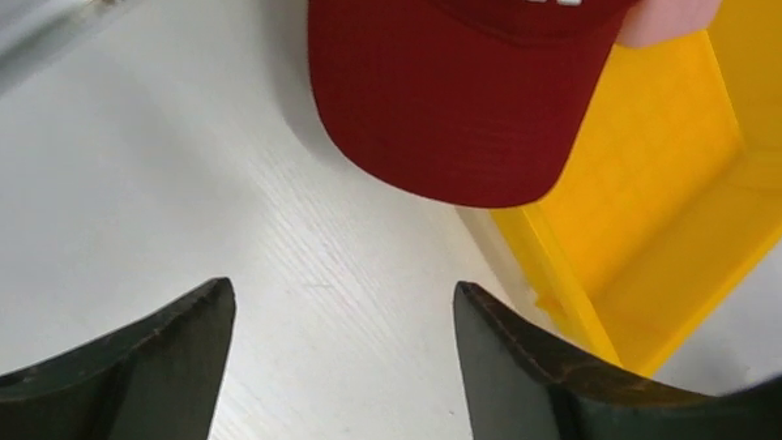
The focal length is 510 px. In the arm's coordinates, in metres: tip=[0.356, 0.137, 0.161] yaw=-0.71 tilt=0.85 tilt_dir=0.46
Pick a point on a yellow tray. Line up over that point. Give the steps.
Yellow tray: pixel (667, 204)
Where the gripper would land: (248, 236)
Gap right in the image ≈ 0.311 m
Gap up in the image ≈ 0.011 m
Image right, in the arm's axes = (cos(yaw), sin(yaw)) = (cos(-0.71), sin(-0.71)) = (0.758, -0.652)
Image up, in the arm's axes = (-sin(yaw), cos(yaw)) = (0.652, 0.758)
Move = gap right × image right + gap up × image up = 0.311 × (0.758, -0.652) + 0.011 × (0.652, 0.758) = (0.243, -0.194) m
New position = tip + move = (0.356, 0.137) + (0.243, -0.194) = (0.599, -0.057) m
Distance to move = √(0.243² + (-0.194)²) = 0.311 m
Lined up to begin with (within 0.02 m)? 0.311 ≥ 0.02, so no
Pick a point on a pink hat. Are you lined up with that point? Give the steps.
Pink hat: pixel (682, 4)
Where the gripper would land: (248, 236)
Gap right in the image ≈ 0.240 m
Gap up in the image ≈ 0.132 m
Image right, in the arm's axes = (cos(yaw), sin(yaw)) = (cos(-0.71), sin(-0.71)) = (0.758, -0.652)
Image up, in the arm's axes = (-sin(yaw), cos(yaw)) = (0.652, 0.758)
Move = gap right × image right + gap up × image up = 0.240 × (0.758, -0.652) + 0.132 × (0.652, 0.758) = (0.268, -0.056) m
New position = tip + move = (0.356, 0.137) + (0.268, -0.056) = (0.624, 0.081) m
Distance to move = √(0.268² + (-0.056)²) = 0.274 m
Lined up (within 0.02 m)? 0.274 ≥ 0.02, so no
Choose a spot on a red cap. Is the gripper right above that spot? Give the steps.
Red cap: pixel (462, 33)
Where the gripper would land: (248, 236)
Gap right in the image ≈ 0.071 m
Gap up in the image ≈ 0.091 m
Image right, in the arm's axes = (cos(yaw), sin(yaw)) = (cos(-0.71), sin(-0.71)) = (0.758, -0.652)
Image up, in the arm's axes = (-sin(yaw), cos(yaw)) = (0.652, 0.758)
Move = gap right × image right + gap up × image up = 0.071 × (0.758, -0.652) + 0.091 × (0.652, 0.758) = (0.113, 0.023) m
New position = tip + move = (0.356, 0.137) + (0.113, 0.023) = (0.469, 0.160) m
Distance to move = √(0.113² + 0.023²) = 0.115 m
Lined up (within 0.02 m)? 0.115 ≥ 0.02, so no
